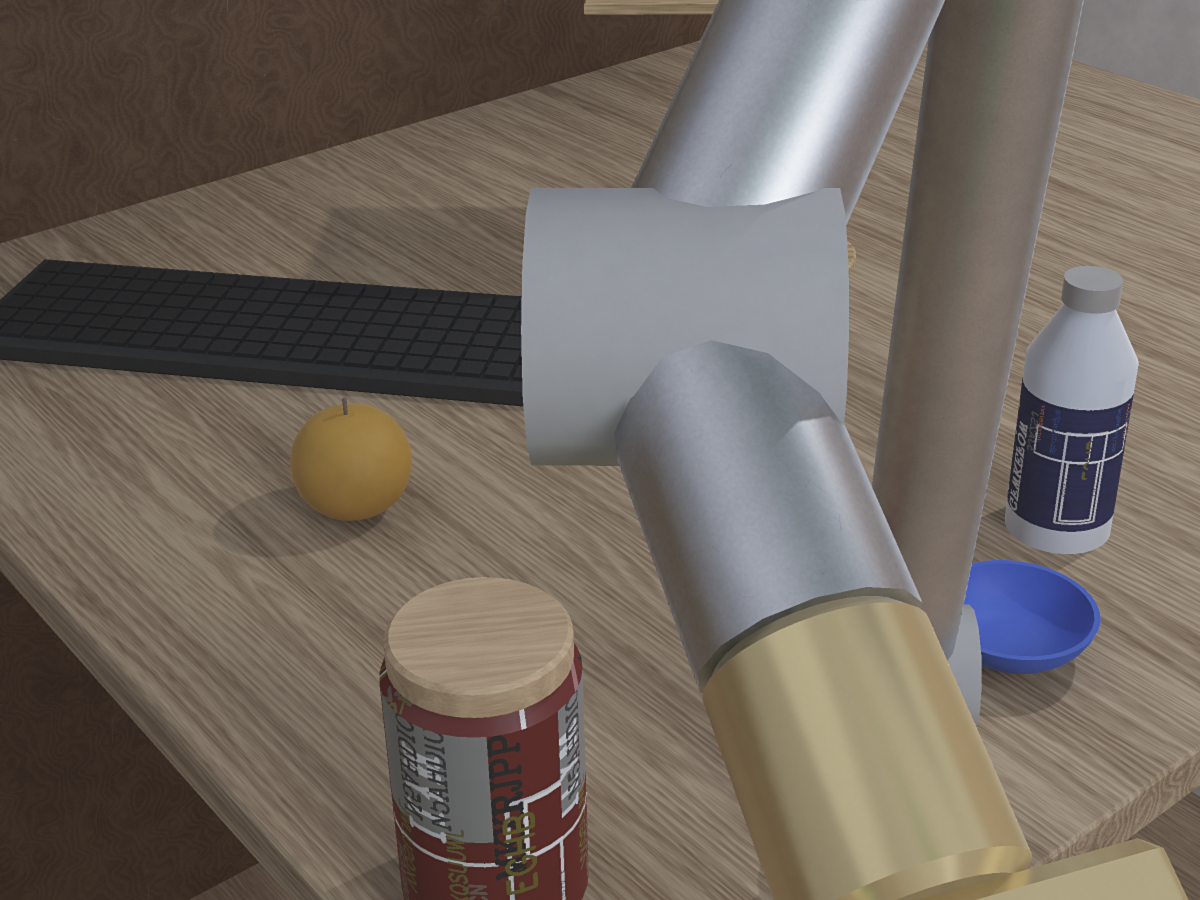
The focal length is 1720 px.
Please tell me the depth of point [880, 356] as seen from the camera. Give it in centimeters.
115.2 cm
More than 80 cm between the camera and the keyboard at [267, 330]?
Yes
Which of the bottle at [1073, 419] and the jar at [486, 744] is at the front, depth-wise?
The jar
